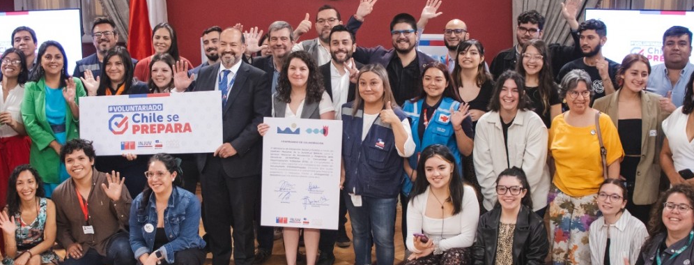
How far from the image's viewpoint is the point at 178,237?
12.8 feet

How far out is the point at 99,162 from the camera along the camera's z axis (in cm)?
443

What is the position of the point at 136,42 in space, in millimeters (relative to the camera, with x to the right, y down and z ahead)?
(-1970, -844, 6764)

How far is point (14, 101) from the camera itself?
428 centimetres

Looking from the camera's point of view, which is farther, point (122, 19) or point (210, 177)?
point (122, 19)

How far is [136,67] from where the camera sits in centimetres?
525

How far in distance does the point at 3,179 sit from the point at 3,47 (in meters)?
2.64

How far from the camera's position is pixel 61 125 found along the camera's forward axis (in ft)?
14.0

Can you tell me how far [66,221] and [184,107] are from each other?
936 millimetres

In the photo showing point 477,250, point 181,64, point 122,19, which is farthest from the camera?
point 122,19

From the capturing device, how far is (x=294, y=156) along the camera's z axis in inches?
162

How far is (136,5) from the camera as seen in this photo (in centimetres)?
674

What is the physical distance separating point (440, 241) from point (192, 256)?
1.32 metres

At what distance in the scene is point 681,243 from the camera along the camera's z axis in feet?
10.4

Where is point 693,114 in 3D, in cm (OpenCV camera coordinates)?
(174, -9, 382)

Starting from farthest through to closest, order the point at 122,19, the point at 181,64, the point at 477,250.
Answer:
the point at 122,19
the point at 181,64
the point at 477,250

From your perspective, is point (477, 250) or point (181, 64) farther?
point (181, 64)

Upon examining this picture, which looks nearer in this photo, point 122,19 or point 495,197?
point 495,197

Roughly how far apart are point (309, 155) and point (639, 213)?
1.79 m

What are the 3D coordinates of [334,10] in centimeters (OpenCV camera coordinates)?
(-9, -84, 509)

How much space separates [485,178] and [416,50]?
1.09m

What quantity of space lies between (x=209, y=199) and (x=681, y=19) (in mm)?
4434

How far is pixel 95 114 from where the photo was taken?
4.22 meters
